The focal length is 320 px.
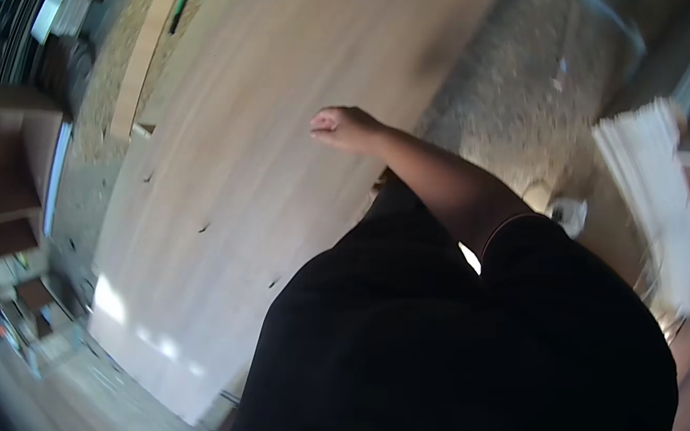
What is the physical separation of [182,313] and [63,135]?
1.55m

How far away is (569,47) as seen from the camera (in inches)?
42.17

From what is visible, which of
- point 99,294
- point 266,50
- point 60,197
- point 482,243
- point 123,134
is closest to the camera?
point 482,243

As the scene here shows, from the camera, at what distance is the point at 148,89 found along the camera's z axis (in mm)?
1329

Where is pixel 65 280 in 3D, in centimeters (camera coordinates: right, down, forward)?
(-194.6, 52.4, 160.5)

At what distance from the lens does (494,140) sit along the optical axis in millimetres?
1220

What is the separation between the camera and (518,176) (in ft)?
4.05

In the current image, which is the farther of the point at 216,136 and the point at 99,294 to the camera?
the point at 99,294

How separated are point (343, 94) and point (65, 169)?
77.06 inches

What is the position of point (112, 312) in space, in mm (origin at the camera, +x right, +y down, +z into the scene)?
(-874, 395, 957)

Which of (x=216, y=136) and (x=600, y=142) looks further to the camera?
(x=600, y=142)

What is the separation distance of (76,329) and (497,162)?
9.155 feet

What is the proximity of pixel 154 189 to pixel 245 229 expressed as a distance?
0.33 m

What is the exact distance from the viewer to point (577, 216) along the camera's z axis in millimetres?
1060

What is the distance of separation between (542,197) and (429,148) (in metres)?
1.11

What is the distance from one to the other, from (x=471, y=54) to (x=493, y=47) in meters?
0.11

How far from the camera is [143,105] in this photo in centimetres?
137.0

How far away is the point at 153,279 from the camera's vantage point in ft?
2.94

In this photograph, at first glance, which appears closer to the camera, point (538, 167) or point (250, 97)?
point (250, 97)

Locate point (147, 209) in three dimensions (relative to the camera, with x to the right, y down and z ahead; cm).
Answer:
(-60.9, -0.6, 86.4)

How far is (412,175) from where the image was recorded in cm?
42.2

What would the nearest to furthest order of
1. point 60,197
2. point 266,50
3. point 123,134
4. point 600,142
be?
point 266,50, point 600,142, point 123,134, point 60,197

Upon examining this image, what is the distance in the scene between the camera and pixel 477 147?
1.24 meters
